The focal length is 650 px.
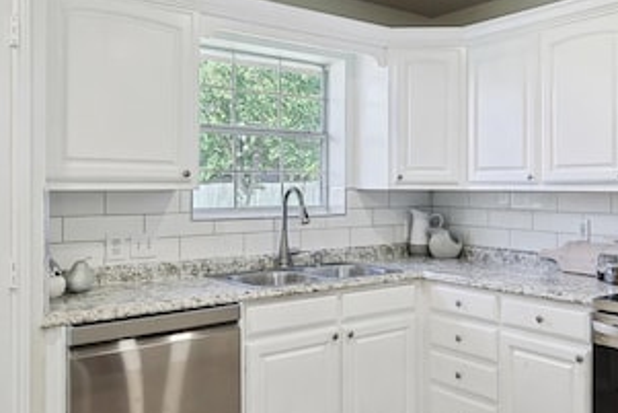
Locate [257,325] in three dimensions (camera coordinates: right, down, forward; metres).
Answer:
(-0.20, 0.50, 2.78)

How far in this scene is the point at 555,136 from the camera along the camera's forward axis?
2921 millimetres

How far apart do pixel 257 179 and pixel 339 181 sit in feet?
1.60

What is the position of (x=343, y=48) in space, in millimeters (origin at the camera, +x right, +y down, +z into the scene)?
(202, -849, 3493)

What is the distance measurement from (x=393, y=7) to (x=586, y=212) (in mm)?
1812

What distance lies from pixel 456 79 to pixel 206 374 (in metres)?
2.00

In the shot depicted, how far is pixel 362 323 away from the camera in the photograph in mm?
3063

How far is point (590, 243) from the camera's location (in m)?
3.04

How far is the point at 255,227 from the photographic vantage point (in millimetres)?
3497

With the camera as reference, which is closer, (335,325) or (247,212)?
(335,325)

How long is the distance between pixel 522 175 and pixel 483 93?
52 centimetres

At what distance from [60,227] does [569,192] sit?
7.56 ft

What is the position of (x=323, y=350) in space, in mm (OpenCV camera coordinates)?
(78, 650, 2955)

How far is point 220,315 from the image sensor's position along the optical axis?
267 centimetres

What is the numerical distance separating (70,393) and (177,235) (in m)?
1.04

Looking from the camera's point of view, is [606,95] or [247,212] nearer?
[606,95]

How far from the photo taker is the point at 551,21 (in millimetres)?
2924

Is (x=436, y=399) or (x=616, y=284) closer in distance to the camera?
(x=616, y=284)

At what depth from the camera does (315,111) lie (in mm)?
3851

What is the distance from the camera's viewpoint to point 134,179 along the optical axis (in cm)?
281

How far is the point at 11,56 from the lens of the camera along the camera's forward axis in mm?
2205
